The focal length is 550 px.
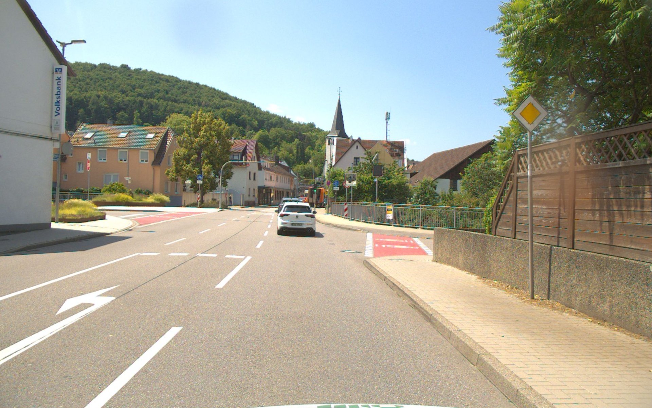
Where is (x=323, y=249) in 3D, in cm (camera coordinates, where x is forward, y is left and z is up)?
(1883, 25, -159)

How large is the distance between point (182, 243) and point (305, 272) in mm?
7653

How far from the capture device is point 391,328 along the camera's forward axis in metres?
6.85

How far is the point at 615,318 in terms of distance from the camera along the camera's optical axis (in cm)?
667

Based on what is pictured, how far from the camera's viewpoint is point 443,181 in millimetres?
70853

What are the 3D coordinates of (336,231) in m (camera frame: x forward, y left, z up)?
(28.36, -0.25, -1.53)

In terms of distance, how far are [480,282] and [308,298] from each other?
136 inches

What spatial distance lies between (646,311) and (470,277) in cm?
484

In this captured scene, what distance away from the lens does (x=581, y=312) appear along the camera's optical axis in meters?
7.25

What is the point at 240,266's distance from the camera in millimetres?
12663

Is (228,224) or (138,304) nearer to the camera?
(138,304)

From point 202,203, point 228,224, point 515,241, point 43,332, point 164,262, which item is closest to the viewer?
point 43,332

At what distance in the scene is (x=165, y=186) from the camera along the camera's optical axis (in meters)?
68.7

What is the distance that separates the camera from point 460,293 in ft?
29.1

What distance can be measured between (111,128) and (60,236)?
56.0 meters

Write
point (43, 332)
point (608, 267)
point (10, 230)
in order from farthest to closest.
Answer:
point (10, 230) → point (608, 267) → point (43, 332)

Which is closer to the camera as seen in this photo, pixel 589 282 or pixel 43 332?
pixel 43 332

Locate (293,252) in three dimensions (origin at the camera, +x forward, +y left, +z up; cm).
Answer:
(1686, 117, -153)

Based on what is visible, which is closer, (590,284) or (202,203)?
(590,284)

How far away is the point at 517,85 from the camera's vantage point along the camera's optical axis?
33.1ft

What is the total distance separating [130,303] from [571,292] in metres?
6.32

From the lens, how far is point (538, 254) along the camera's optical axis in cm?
877

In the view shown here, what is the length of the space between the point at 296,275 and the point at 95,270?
13.4ft
